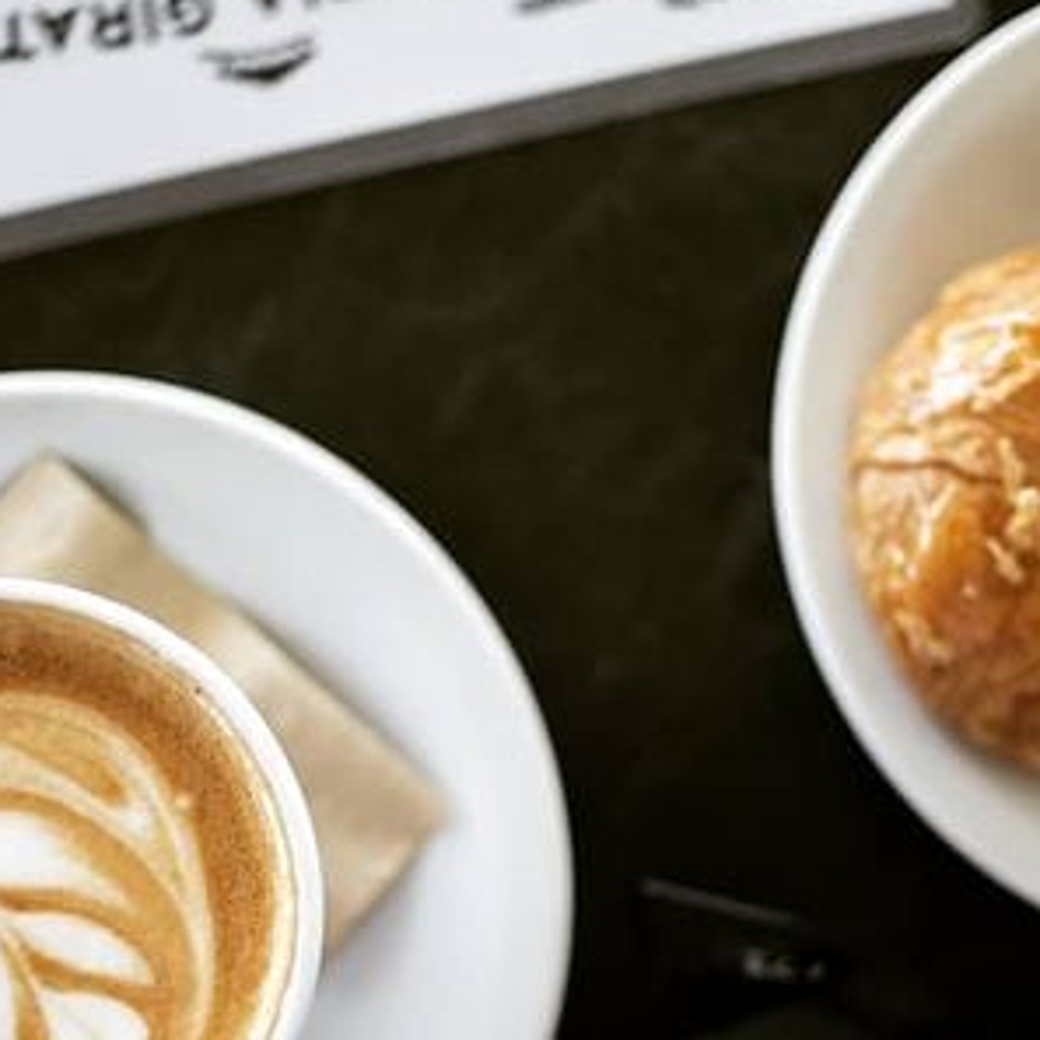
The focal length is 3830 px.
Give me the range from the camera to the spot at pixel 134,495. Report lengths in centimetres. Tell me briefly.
The distance between the lens and the spot at pixel 134,495 is 58.3 cm.
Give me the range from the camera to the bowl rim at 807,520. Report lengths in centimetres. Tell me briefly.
The distance between the lens and the bowl rim at 807,520 is 59.4 cm.
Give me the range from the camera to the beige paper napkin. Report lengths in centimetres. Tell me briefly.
The distance between the lens and the beige paper napkin is 57.9 cm.
